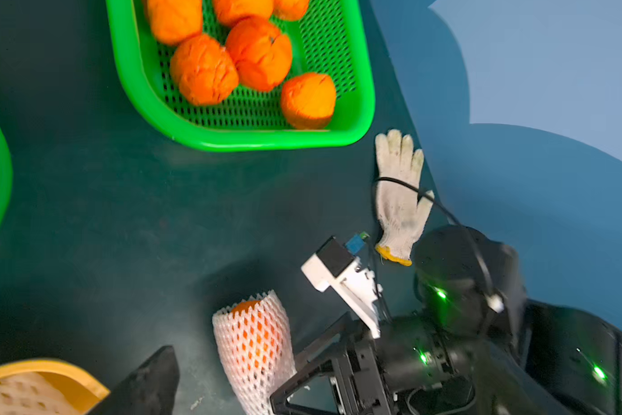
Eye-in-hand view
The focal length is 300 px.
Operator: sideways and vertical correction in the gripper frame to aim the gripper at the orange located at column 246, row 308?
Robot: left 2.9 inches, down 5.5 inches
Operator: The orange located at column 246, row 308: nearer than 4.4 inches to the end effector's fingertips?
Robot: no
